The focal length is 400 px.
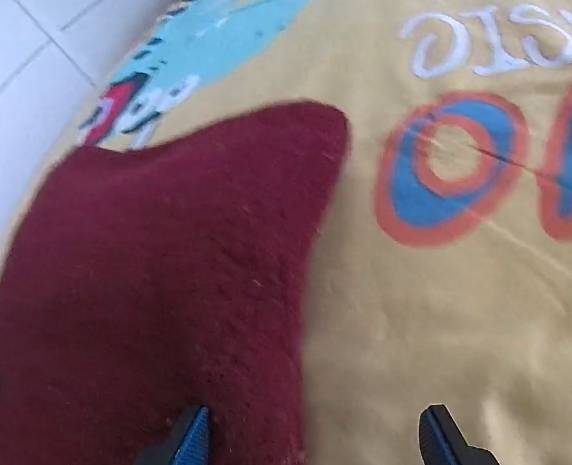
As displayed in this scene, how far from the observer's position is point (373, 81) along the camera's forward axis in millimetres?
274

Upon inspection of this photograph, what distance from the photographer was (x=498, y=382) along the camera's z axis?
4.80 inches

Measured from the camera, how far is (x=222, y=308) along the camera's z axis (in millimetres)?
151

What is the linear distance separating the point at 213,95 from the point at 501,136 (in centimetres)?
29.7

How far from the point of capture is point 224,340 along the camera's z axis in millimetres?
143

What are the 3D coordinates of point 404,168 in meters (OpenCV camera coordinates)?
(0.064, -0.036, 0.208)

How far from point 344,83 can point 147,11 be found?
162.3cm

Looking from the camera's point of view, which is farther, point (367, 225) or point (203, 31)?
point (203, 31)

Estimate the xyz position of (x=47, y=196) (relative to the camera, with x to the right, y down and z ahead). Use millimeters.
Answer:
(-182, -35, 264)

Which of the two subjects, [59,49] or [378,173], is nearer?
[378,173]

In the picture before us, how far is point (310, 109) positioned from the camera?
8.47 inches

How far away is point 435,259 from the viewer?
16.6cm

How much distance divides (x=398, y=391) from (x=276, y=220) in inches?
3.44

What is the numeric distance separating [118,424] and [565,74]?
12.49 inches

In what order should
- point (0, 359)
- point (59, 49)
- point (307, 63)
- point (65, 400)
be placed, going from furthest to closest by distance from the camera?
1. point (59, 49)
2. point (307, 63)
3. point (0, 359)
4. point (65, 400)

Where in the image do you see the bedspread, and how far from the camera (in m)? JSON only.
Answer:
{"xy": [553, 349], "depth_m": 0.117}

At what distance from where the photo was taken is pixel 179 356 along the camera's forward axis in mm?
148

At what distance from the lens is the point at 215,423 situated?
0.127 metres
